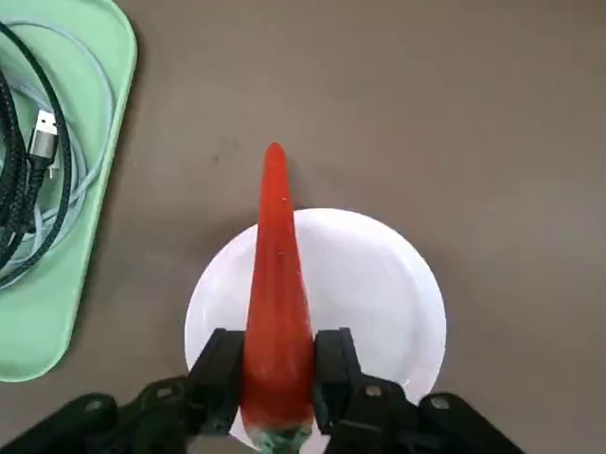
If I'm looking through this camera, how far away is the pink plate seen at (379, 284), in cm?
About 26.5 cm.
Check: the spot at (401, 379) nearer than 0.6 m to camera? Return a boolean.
True
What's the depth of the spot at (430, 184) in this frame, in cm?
About 26.7 cm.
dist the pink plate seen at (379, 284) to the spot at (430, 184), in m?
About 0.082 m.
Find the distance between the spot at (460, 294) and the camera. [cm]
About 27.7 cm.
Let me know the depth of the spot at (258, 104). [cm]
About 25.2 cm.
